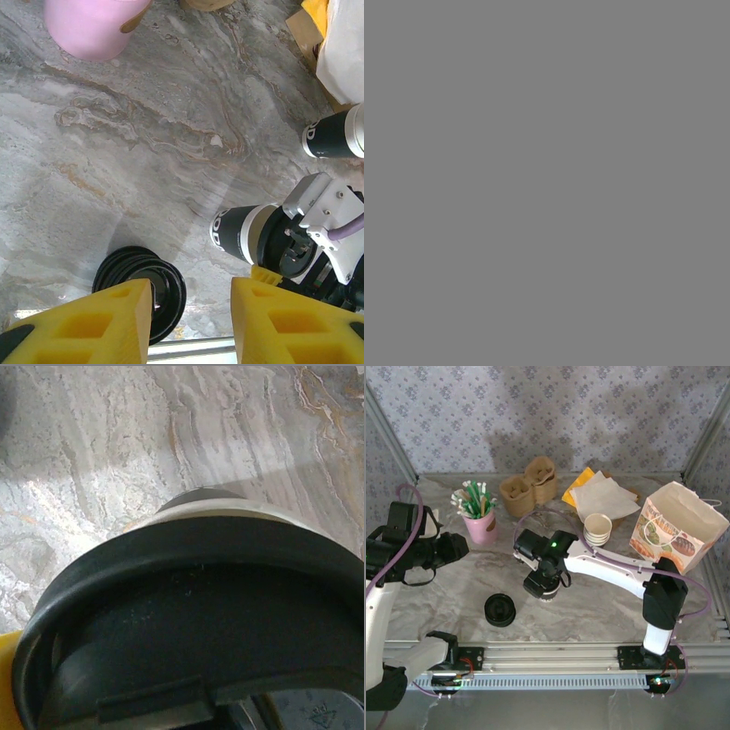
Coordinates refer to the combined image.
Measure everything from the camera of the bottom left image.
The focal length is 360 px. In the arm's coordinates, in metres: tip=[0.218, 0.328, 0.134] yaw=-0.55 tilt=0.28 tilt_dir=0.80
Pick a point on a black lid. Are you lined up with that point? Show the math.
Black lid: pixel (212, 619)
Spot straight below the gripper: (202, 536)
Gap right in the image ≈ -0.002 m
Gap up in the image ≈ 0.021 m (measured in the arm's xy plane; from this camera angle, the point appears below the landing spot)
Image right, in the arm's axes = (cos(yaw), sin(yaw)) = (cos(-0.55), sin(-0.55)) = (0.853, -0.523)
Image up, in the arm's axes = (-sin(yaw), cos(yaw)) = (0.523, 0.853)
Move = gap right * image right + gap up * image up = -0.002 * (0.853, -0.523) + 0.021 * (0.523, 0.853) = (0.009, 0.019) m
Goal = tip + move = (0.218, 0.328) + (0.009, 0.019) = (0.227, 0.347) m
Distance to move = sqrt(0.009^2 + 0.019^2) = 0.021 m
Lined up (within 0.02 m)? 0.021 >= 0.02, so no
